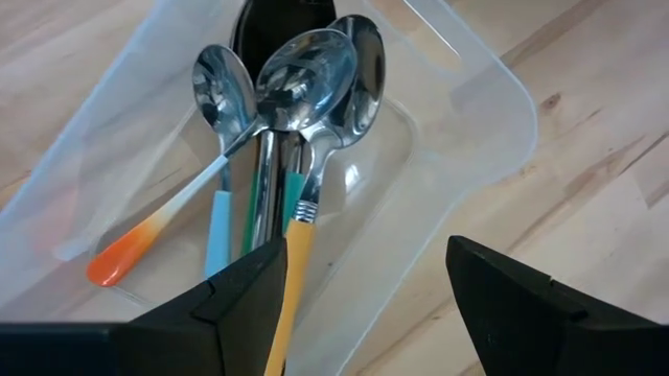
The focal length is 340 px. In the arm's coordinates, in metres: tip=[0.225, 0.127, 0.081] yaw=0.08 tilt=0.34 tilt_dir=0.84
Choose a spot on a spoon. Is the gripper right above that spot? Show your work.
Spoon: pixel (342, 128)
Going straight down, the gripper lands at: (315, 205)
Offset right in the image ~ 0.006 m
Offset up in the image ~ 0.042 m
Image right, in the arm's axes = (cos(yaw), sin(yaw)) = (cos(0.08), sin(0.08)) = (0.997, 0.080)
Image up, in the arm's axes = (-sin(yaw), cos(yaw)) = (-0.080, 0.997)
Move = offset right * image right + offset up * image up = 0.006 * (0.997, 0.080) + 0.042 * (-0.080, 0.997) = (0.003, 0.042) m
Target = tip + move = (0.225, 0.127) + (0.003, 0.042) = (0.228, 0.169) m
Distance to move = sqrt(0.003**2 + 0.042**2) = 0.042 m
Lined up (within 0.02 m)? 0.042 >= 0.02, so no
